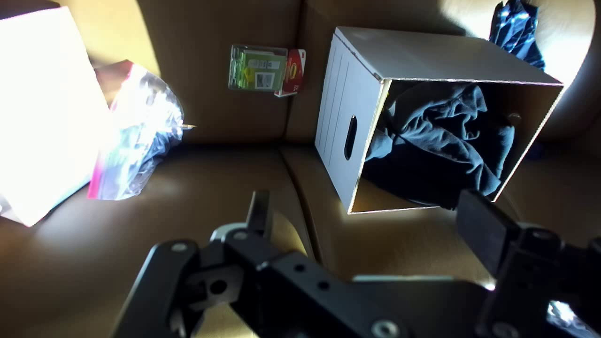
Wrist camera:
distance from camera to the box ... 71.2 centimetres
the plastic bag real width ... 12.9 centimetres
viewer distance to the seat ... 77.7 centimetres
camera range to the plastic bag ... 68.8 centimetres
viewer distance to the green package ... 73.7 centimetres
